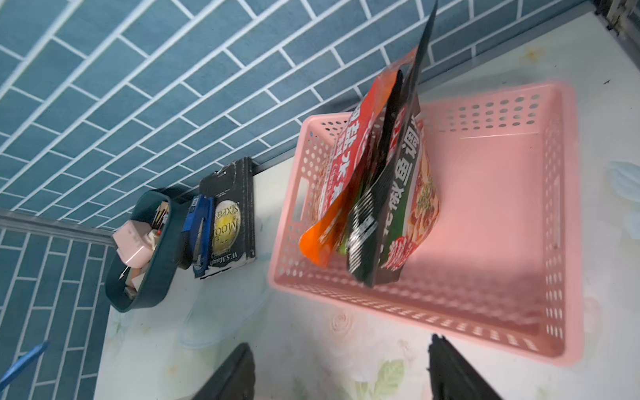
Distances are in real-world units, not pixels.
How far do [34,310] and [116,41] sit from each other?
2.203 ft

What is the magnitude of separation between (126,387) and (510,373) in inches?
29.16

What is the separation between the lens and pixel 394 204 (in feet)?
0.842

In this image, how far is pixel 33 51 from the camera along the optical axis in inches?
14.28

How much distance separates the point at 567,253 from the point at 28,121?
0.745 metres

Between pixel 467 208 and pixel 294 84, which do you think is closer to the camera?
pixel 467 208

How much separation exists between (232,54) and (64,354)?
79.6 cm

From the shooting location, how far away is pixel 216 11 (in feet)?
1.100

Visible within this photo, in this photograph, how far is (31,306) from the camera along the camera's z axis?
66.8 centimetres

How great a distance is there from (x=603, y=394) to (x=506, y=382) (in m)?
0.081

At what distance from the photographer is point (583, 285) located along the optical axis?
10.56 inches

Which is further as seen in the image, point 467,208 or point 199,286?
point 199,286

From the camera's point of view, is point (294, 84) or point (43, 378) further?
point (43, 378)

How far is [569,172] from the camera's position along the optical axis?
0.781ft

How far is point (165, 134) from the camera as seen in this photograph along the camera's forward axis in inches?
20.34

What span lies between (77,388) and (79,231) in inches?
14.46

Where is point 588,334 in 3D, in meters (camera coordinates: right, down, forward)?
(0.277, 0.129, 0.256)

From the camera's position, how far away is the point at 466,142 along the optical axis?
0.375m

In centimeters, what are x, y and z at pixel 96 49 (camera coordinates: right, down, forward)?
(-29.1, -18.5, 36.7)

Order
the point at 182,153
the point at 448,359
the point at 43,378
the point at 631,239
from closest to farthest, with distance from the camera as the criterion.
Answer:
the point at 448,359 → the point at 631,239 → the point at 182,153 → the point at 43,378

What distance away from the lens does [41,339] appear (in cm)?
66.5

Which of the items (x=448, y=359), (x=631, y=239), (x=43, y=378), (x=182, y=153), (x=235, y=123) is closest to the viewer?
(x=448, y=359)

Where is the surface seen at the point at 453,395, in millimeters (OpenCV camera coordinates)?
(38, 52, 73)
